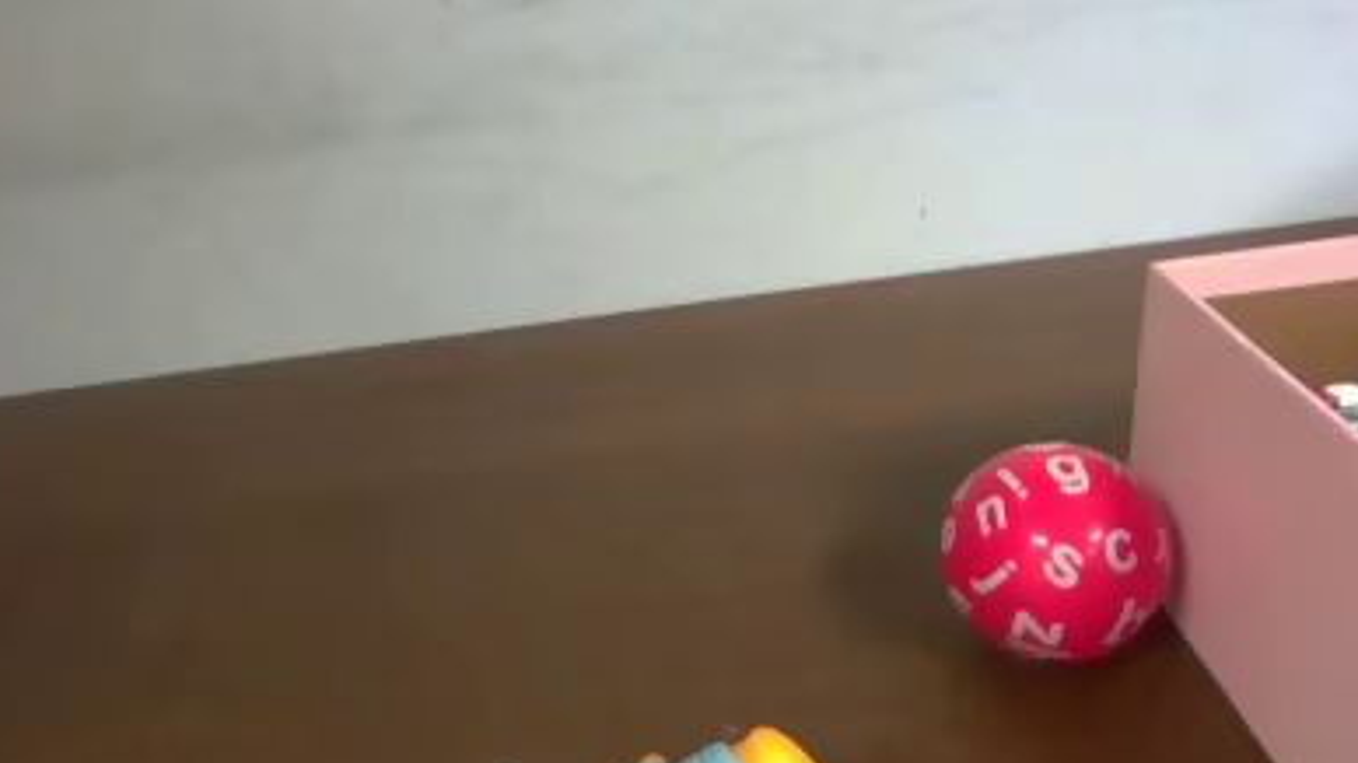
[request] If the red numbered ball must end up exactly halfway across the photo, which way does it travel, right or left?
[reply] left
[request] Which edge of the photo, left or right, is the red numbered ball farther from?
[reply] left
